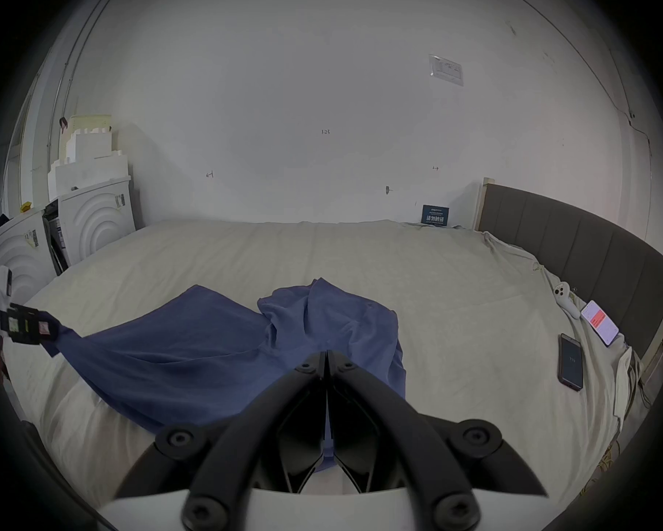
the surface at (417,399) to the surface at (255,325) dist (centimeters) = 28
shallower of the surface at (334,282) and the surface at (403,248) = surface at (334,282)
lens-to-surface at (293,143) distance (centimeters) = 92
the surface at (482,358) distance from viewpoint (centimeters) = 27
